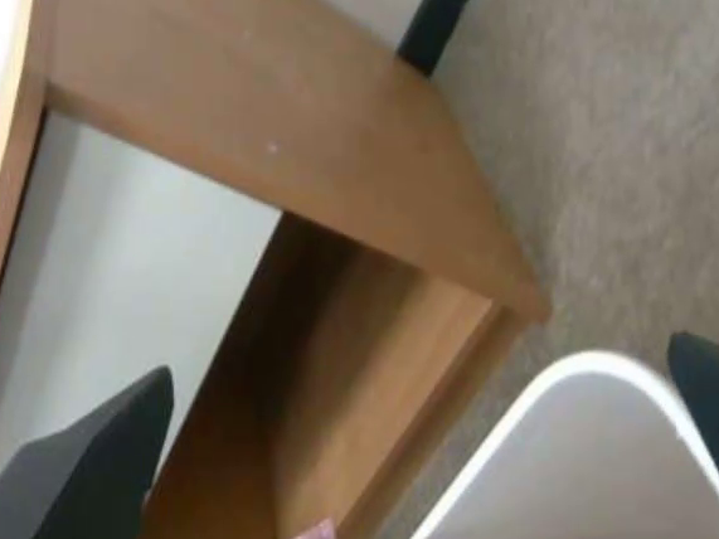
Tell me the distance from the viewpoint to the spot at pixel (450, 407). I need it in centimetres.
63.3 cm
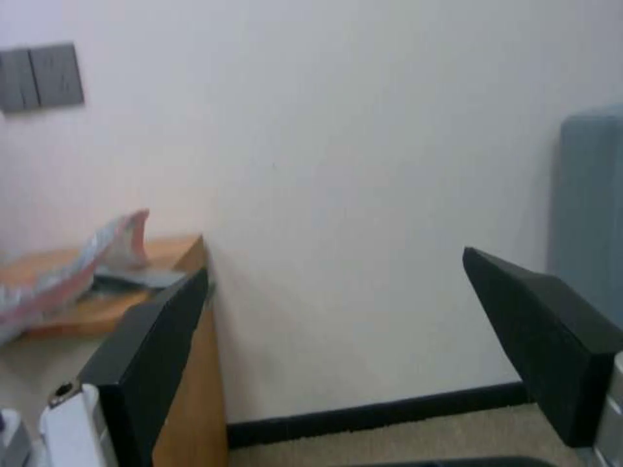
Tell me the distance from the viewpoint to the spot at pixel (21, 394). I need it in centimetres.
42.1 cm
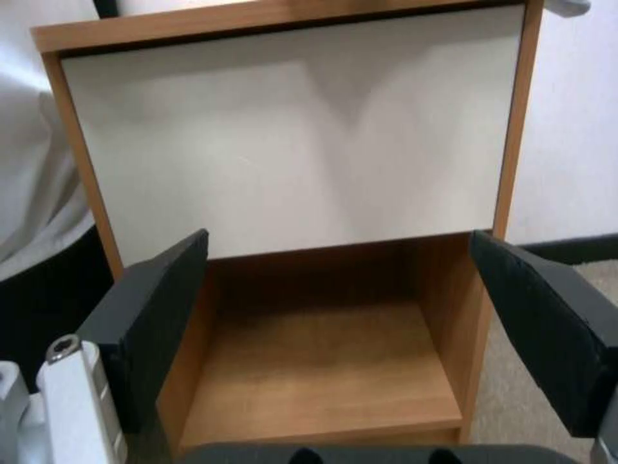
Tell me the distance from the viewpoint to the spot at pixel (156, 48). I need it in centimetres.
22.7 cm
